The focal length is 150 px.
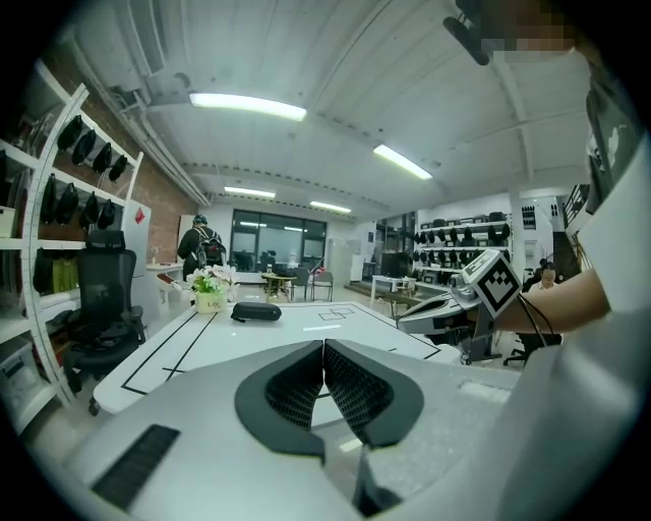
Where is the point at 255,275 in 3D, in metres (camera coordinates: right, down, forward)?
(-2.276, 0.462, 4.821)

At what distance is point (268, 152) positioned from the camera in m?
2.36

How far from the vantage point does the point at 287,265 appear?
483.0 cm

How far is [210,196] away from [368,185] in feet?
15.47

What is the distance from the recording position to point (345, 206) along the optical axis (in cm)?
426.5

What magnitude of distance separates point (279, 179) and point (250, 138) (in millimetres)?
1307

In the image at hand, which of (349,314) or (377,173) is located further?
(377,173)

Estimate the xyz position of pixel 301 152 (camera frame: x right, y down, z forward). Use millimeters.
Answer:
(-406, -1940, 2369)

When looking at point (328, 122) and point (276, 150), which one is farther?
point (276, 150)

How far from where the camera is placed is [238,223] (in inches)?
173.76

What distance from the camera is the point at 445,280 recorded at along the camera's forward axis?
261.2 cm

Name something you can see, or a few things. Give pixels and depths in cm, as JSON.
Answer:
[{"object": "flower pot", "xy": [211, 288], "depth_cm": 46.4}, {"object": "black case", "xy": [256, 310], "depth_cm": 47.1}]

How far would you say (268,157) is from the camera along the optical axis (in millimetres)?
2515

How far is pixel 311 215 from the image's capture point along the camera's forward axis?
4.84 m

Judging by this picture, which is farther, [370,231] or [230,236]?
[370,231]

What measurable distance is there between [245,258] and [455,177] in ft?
19.27

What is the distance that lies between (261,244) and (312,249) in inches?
63.98

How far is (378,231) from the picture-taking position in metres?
4.86
